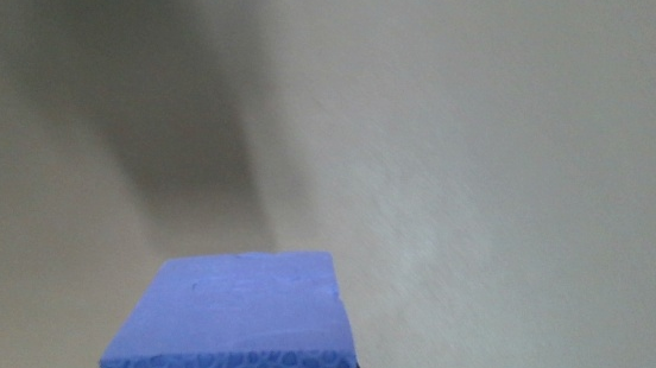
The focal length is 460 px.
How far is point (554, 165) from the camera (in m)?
0.255
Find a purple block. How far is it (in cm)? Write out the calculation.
Location: (232, 362)
Edges: (101, 360), (354, 354)
Size in pixels = √((354 − 101)² + (360 − 354)²) = 253 px
Physical size ≈ 5.8 cm
Distance from the camera = focal length × physical size / size in pixels = 460 × 5.8 / 253 = 10.5 cm
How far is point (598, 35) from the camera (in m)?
0.243
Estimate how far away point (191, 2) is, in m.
0.249
